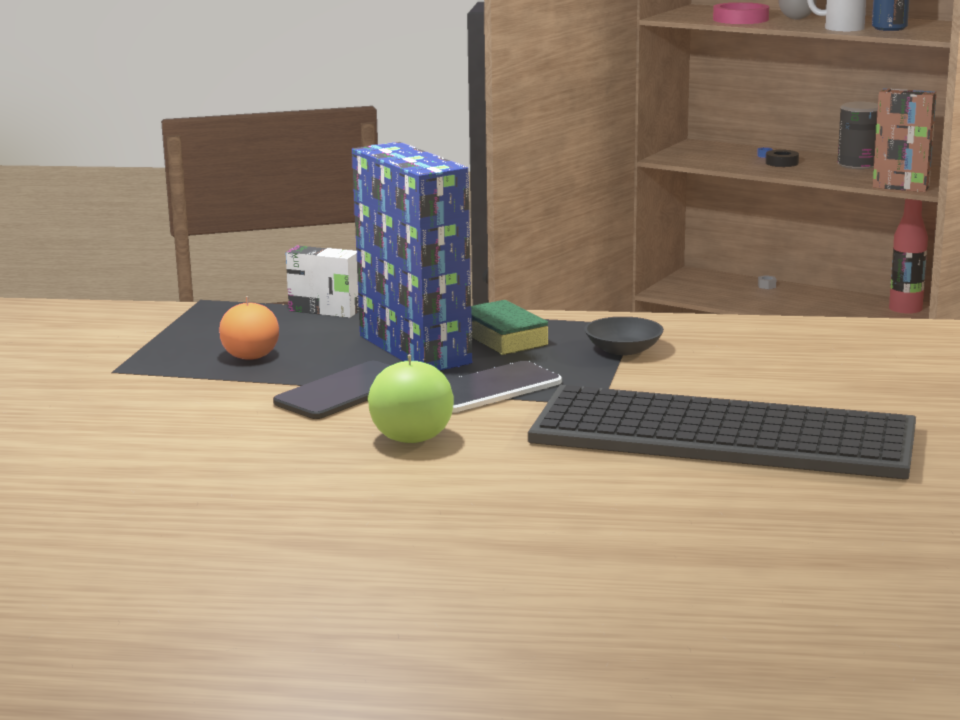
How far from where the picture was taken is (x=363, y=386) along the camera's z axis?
1.76m

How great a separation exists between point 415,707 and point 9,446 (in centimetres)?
63.9

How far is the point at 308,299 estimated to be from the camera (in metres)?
2.01

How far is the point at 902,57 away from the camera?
9.935ft

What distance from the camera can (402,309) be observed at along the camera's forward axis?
182.7 cm

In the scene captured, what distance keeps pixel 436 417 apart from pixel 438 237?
0.25m

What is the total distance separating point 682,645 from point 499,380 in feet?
1.83

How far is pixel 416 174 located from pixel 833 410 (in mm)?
486

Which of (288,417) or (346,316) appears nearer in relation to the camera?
(288,417)

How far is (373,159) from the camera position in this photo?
5.963 ft

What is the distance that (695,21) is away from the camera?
3.01 metres

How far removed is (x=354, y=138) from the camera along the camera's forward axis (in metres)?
3.34

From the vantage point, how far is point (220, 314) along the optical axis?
201.6cm

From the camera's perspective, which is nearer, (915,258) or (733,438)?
(733,438)

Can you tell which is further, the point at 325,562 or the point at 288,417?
the point at 288,417

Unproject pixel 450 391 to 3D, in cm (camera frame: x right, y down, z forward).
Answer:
(-2.8, 3.0, 162.4)

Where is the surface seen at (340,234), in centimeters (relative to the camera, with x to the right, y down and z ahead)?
(-46.4, -41.7, 560.4)
